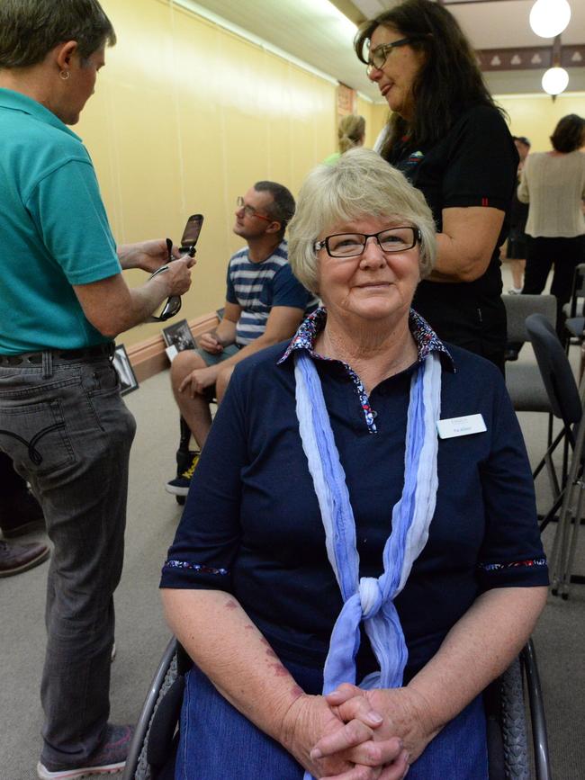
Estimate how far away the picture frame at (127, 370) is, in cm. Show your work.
Opposite edges: (118, 344), (131, 392)
Real size ≈ 34.2 cm
Size in the image = √((131 - 118)² + (392 - 344)²) = 50 px
Focal length ≈ 660 px
Depth = focal length × real size / size in the image = 660 × 34.2 / 50 = 451.4 cm
